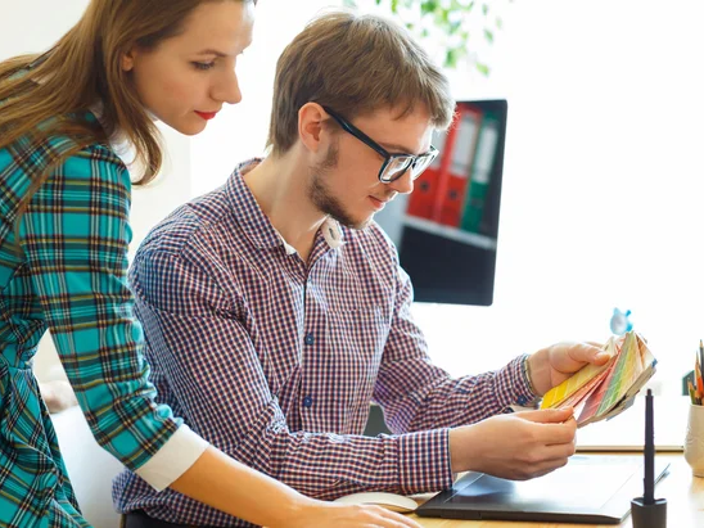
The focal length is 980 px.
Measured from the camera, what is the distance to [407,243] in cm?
210

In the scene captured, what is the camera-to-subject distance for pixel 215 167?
2.65 meters

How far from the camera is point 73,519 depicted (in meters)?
1.10

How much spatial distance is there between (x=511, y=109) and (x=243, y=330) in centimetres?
179

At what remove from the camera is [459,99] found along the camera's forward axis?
2051 millimetres

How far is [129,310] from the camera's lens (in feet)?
3.33

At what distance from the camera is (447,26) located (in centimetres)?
314

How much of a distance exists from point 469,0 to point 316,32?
61.4 inches

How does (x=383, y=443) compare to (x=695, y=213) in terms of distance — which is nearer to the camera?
(x=383, y=443)

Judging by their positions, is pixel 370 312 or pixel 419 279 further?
pixel 419 279

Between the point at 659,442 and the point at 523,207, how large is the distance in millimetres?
1578

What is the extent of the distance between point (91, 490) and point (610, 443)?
0.87m

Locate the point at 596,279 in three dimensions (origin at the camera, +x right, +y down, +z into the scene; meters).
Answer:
(0.75, 0.05, 3.04)

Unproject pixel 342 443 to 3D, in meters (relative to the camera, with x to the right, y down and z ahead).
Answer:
(-0.01, 0.26, 1.43)

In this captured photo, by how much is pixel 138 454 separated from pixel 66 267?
21 centimetres

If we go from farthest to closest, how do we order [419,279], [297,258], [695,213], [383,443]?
[695,213], [419,279], [297,258], [383,443]

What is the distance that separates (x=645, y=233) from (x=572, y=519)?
1.92 m

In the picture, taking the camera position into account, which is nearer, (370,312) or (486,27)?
(370,312)

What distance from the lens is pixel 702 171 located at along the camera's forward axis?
287cm

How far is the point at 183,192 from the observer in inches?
97.7

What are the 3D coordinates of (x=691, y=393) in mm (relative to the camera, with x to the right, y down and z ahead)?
(482, 184, 1401)

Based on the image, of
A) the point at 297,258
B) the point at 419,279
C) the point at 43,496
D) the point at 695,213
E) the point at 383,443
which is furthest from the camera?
the point at 695,213

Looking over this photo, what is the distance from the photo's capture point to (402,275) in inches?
74.1
